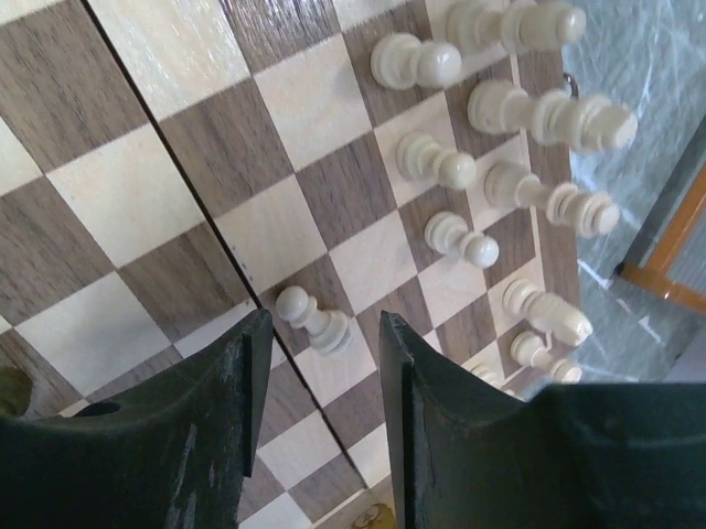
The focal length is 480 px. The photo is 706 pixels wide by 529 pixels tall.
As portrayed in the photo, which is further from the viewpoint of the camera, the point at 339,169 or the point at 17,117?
the point at 339,169

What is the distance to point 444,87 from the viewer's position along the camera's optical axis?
0.161 metres

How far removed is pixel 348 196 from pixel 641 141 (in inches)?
7.84

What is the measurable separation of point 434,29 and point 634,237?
0.221 meters

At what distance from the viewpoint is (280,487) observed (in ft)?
0.650

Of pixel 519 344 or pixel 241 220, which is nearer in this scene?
pixel 241 220

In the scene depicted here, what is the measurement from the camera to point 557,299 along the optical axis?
20.4 cm

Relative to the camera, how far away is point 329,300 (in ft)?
0.566

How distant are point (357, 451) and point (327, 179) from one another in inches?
4.95

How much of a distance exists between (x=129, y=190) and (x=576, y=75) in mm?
202

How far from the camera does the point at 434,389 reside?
0.083 m

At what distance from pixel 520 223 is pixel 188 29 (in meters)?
0.149

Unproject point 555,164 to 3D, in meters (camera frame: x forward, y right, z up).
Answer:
(0.203, 0.085, 0.042)

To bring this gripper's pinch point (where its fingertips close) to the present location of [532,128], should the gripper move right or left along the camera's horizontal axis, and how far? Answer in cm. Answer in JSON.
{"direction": "right", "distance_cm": 6.4}

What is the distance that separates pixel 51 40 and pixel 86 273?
5.8 centimetres

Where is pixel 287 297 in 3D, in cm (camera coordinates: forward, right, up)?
(15.9, -2.2, -1.1)

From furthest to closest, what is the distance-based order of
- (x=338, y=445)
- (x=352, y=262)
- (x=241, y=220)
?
(x=338, y=445) → (x=352, y=262) → (x=241, y=220)

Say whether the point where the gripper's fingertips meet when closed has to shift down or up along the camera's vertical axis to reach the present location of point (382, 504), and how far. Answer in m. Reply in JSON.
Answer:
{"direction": "down", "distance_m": 0.111}

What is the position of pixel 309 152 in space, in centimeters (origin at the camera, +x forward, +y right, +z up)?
(14.6, -1.3, 3.4)

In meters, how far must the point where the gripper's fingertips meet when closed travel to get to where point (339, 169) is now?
0.049

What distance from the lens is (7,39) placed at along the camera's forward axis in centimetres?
10.1

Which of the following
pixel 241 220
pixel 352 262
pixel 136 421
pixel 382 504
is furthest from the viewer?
pixel 382 504

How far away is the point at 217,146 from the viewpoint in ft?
0.433

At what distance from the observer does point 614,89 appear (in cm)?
23.9

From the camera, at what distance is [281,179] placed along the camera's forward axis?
145 mm

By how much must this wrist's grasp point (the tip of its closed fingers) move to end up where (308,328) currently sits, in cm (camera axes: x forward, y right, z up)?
(1.8, -0.7, -0.5)

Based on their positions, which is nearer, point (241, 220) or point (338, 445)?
point (241, 220)
